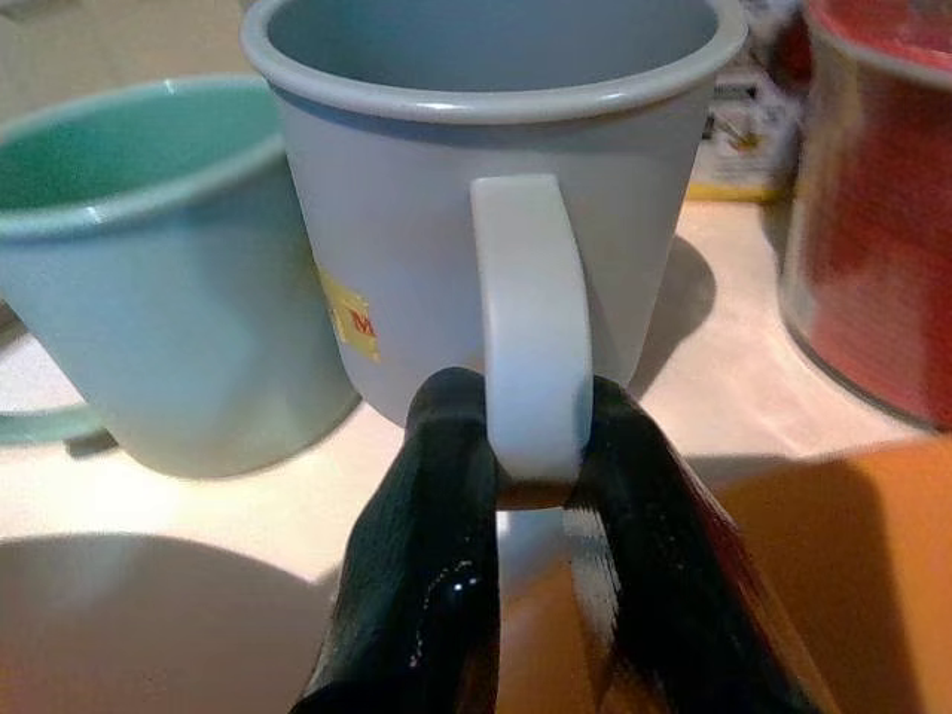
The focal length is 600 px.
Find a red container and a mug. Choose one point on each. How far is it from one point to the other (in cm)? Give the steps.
Red container: at (867, 271), depth: about 14.2 cm
Mug: at (156, 264), depth: about 11.4 cm
Gap in the image plane: about 15.4 cm
Depth gap = 14.2 - 11.4 = 2.8 cm
Distance = sqrt(gap in the image plane^2 + depth gap^2) = sqrt(15.4^2 + 2.8^2) = 15.7 cm
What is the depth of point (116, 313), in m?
0.120
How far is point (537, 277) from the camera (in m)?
0.077
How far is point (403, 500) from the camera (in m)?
0.065
